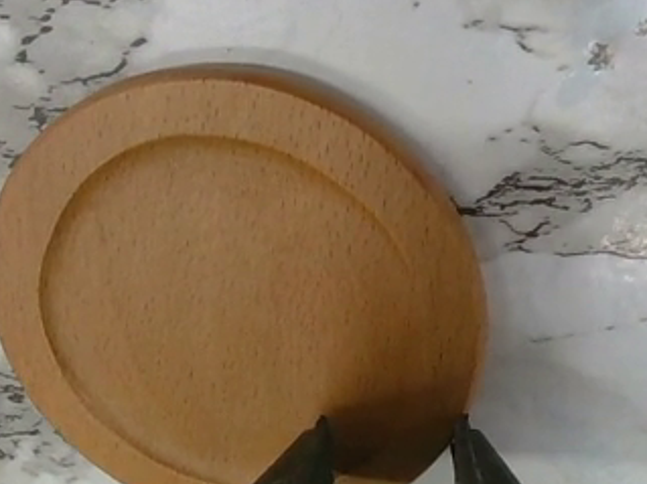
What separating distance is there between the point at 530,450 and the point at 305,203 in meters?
0.065

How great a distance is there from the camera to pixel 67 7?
0.137 metres

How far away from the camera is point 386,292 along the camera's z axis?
0.135m

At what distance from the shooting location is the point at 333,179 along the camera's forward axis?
0.425 ft

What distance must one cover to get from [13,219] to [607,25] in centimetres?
10.3

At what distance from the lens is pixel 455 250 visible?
0.425 ft

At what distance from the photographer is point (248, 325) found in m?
0.143

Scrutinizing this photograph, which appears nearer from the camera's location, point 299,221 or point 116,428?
point 299,221

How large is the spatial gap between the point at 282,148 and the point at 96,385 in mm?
61

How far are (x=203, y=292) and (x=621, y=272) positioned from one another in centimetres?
7.2

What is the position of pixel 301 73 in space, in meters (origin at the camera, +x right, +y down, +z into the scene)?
(-0.003, -0.026, 0.132)

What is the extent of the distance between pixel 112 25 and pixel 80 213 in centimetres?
3.1

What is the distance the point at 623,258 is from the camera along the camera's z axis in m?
0.131

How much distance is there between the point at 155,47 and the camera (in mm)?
136

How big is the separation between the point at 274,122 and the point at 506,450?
7.5cm

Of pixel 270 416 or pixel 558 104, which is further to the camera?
pixel 270 416

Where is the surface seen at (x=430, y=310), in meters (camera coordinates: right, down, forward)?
(0.018, 0.012, 0.134)

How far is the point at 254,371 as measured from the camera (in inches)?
5.77

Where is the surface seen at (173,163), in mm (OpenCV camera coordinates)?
(-24, -12, 135)

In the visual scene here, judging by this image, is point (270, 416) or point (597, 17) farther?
point (270, 416)

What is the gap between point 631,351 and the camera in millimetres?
136
